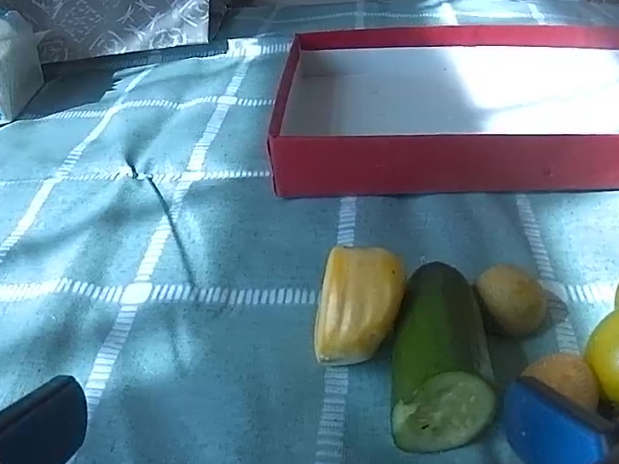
Question: If the fingers spread to 0.07 m, is the cut cucumber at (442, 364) narrow enough for them?
Answer: Yes.

Question: Should the cut cucumber go left or right if it is to be horizontally centred in this photo?
Answer: Left.

